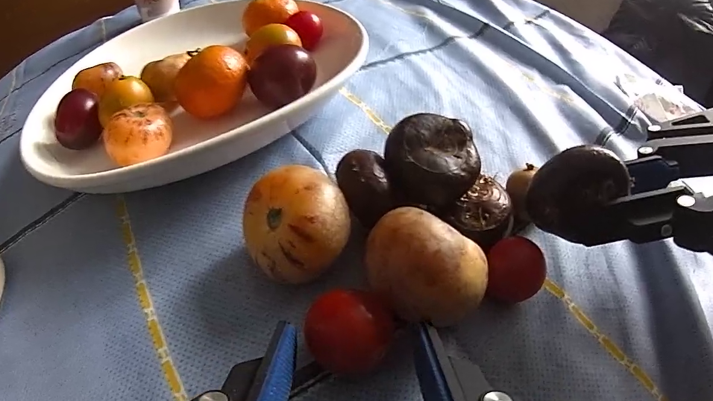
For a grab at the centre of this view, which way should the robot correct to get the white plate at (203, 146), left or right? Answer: left
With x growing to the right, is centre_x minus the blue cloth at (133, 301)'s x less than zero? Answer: no
